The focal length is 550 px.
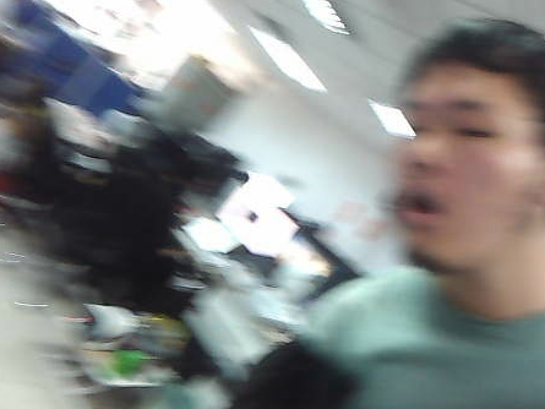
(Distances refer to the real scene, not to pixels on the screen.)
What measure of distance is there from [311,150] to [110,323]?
490.6 centimetres

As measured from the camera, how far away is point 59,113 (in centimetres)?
409.5

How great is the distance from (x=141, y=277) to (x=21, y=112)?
1.509 metres

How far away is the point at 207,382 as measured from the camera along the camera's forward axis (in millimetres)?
3103

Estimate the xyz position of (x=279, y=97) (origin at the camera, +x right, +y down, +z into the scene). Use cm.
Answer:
(9.8, -140.7, 730.4)

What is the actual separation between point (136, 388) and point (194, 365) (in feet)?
1.247

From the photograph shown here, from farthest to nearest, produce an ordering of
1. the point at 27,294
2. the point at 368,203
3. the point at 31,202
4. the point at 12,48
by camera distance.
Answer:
the point at 368,203 → the point at 12,48 → the point at 31,202 → the point at 27,294

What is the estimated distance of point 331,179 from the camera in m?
7.279

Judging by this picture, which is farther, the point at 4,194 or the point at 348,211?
the point at 348,211

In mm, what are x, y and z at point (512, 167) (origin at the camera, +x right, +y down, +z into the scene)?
(232, -36, 522)

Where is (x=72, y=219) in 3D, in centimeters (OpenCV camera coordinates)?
(-122.7, 9.5, 356.7)

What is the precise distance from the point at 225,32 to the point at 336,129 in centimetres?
184.7

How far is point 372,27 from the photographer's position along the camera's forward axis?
433.9 cm

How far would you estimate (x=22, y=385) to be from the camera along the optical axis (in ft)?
8.492

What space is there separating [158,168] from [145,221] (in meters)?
0.337

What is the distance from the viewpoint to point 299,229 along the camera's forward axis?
3.856 m

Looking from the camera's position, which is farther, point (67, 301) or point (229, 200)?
point (229, 200)

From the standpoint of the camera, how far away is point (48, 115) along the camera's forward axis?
4047 mm

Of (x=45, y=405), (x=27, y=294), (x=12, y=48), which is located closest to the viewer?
(x=45, y=405)

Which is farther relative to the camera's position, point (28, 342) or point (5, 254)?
point (5, 254)

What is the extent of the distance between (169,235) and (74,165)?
101.3 centimetres

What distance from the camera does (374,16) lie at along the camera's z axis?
4.170m

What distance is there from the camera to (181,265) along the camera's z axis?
11.975 ft
